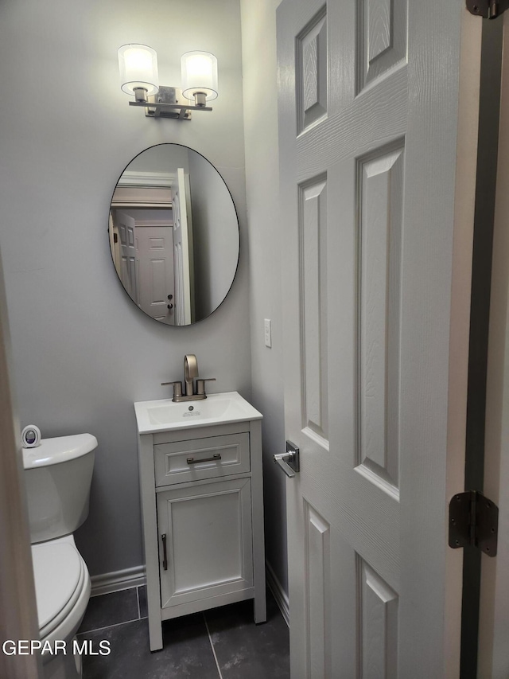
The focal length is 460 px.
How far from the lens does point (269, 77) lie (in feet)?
5.70

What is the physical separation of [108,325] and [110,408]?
368 millimetres

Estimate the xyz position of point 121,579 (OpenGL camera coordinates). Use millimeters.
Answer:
(-602, -1085, -2088)

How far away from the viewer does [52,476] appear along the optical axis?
171cm

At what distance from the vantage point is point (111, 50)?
1.89 metres

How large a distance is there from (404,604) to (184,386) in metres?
1.48

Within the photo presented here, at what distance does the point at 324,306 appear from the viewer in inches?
39.8

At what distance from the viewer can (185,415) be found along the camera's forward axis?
1989 millimetres

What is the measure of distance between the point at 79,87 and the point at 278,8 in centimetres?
108

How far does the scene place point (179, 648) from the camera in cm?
173

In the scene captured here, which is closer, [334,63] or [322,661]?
[334,63]

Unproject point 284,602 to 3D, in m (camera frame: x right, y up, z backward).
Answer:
(0.12, -1.07, -1.89)

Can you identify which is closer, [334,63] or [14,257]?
[334,63]

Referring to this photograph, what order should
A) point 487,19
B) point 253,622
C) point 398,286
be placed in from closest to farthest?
point 487,19 → point 398,286 → point 253,622

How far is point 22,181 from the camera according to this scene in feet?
6.07

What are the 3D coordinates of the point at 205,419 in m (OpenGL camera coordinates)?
(-0.20, -0.32, -1.88)

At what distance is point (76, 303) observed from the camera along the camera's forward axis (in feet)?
6.42

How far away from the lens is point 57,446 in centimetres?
182

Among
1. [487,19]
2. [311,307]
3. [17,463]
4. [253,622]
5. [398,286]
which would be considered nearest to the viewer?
[17,463]

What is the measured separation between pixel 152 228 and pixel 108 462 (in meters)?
1.05

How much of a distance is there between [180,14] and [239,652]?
2.54 metres

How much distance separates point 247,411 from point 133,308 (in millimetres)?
677

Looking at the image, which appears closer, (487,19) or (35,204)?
(487,19)
